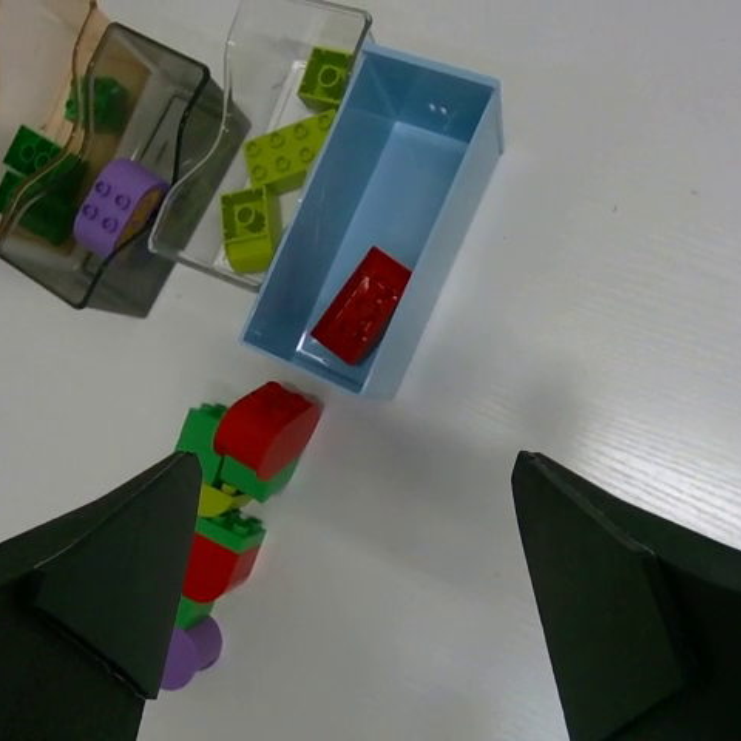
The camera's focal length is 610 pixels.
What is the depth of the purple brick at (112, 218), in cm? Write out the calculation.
True span ≈ 6.0 cm
Endpoints: (93, 252), (141, 167)
Apparent span = √((141 - 93)² + (252 - 167)²) = 98 px
Depth = focal length · true span / apparent span = 610 · 6.0 / 98 = 37.3 cm
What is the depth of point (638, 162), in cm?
33.7
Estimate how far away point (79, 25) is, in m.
0.421
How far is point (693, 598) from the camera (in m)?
0.069
